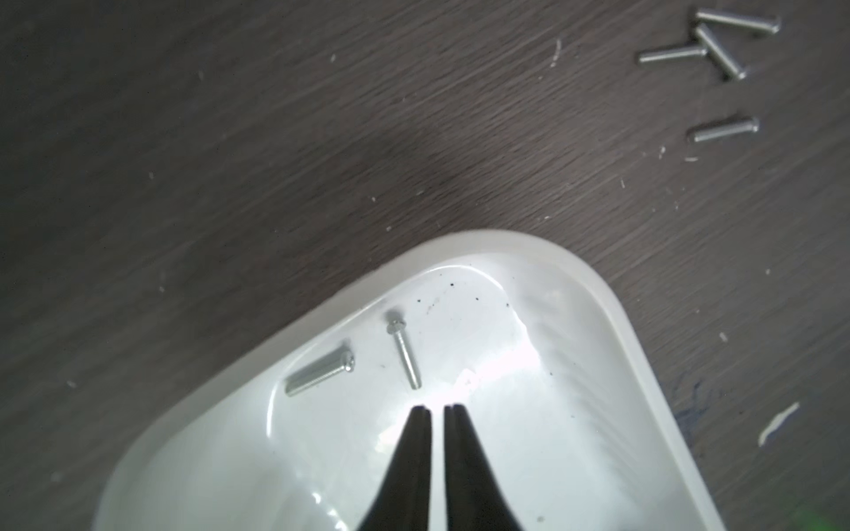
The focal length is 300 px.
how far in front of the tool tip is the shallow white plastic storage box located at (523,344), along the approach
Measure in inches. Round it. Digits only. 2
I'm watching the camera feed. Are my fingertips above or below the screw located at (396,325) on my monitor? Below.
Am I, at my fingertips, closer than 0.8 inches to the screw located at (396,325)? No.
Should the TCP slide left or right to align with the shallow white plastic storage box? right
